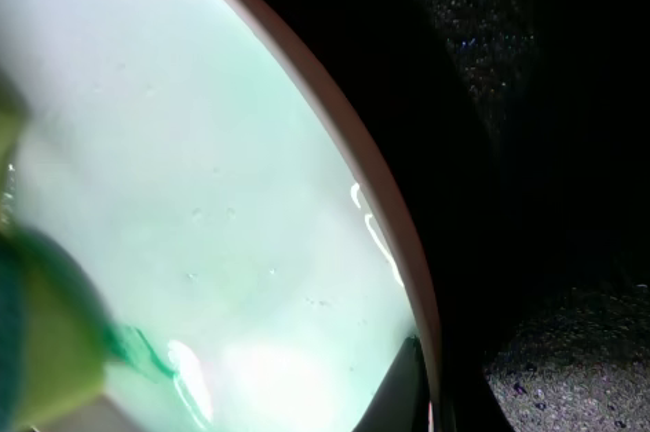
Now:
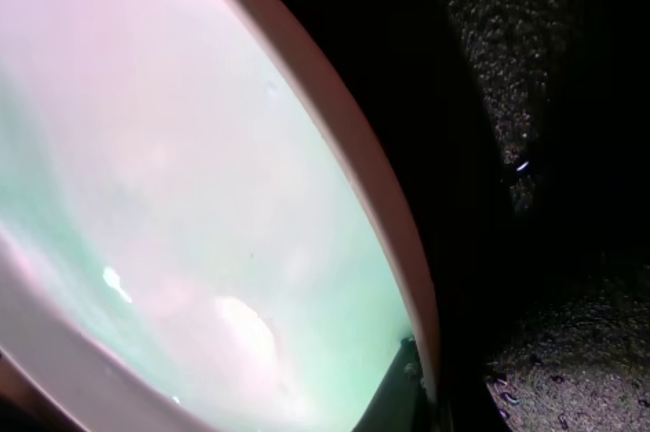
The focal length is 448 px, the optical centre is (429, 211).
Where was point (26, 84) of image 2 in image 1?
[44, 154]
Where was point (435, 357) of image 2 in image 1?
on the gripper
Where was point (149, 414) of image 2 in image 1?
out of view
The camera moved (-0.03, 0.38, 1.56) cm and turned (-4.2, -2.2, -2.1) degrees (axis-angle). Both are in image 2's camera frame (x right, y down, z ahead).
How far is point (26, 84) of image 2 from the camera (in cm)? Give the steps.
Same point in image 1: (44, 154)
Lens distortion: small
With the camera's turn undone = (44, 154) rotated by (4.2, 2.2, 2.1) degrees = (71, 109)
Disparity in x = 71 - 26 = 45 px
Pixels from centre = 71 - 429 = -358 px
Depth = (focal length * move right - pixels from centre * move ahead) / disparity = (448 * (-0.03) - (-358) * 1.56) / 45 = (-13.44 - (-558.48)) / 45 = 545.04 / 45 = 12.1 cm
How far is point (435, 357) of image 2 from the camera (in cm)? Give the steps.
Same point in image 1: it moves with the camera, so can't triangulate
Depth: about 8.1 cm
